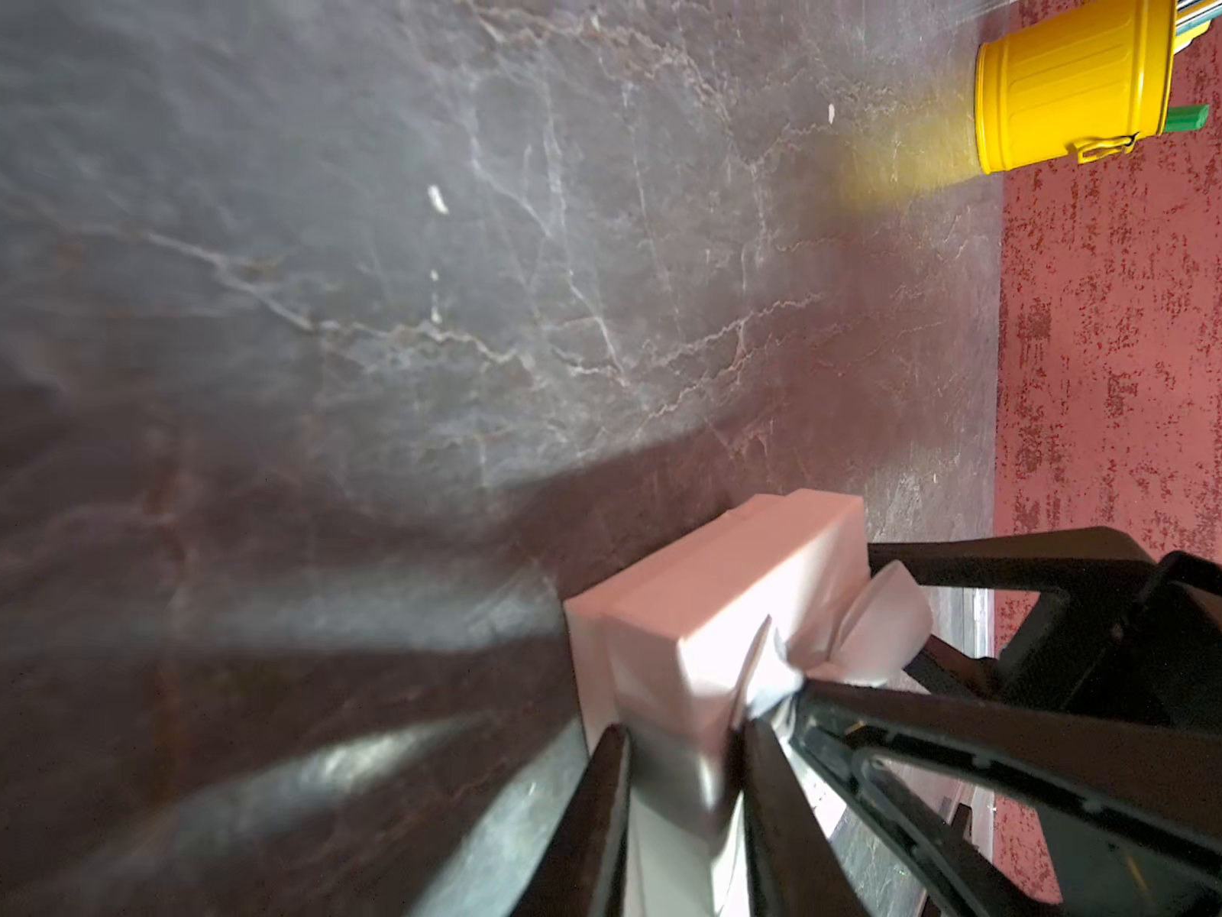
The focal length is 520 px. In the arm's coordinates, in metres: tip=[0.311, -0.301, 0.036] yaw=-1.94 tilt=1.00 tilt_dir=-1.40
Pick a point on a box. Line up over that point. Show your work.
Box: pixel (722, 586)
Spot straight below the gripper: (688, 747)
Gap right in the picture ≈ 0.005 m
Gap up in the picture ≈ 0.028 m
Picture right, in the arm's axes = (cos(yaw), sin(yaw)) = (cos(-1.94), sin(-1.94)) = (-0.361, -0.933)
Picture up, in the arm's axes = (-sin(yaw), cos(yaw)) = (0.933, -0.361)
Move = gap right × picture right + gap up × picture up = 0.005 × (-0.361, -0.933) + 0.028 × (0.933, -0.361) = (0.024, -0.015) m
New position = tip + move = (0.311, -0.301) + (0.024, -0.015) = (0.335, -0.316) m
Distance to move = √(0.024² + (-0.015)²) = 0.028 m
Lined up already (within 0.02 m)? 0.028 ≥ 0.02, so no
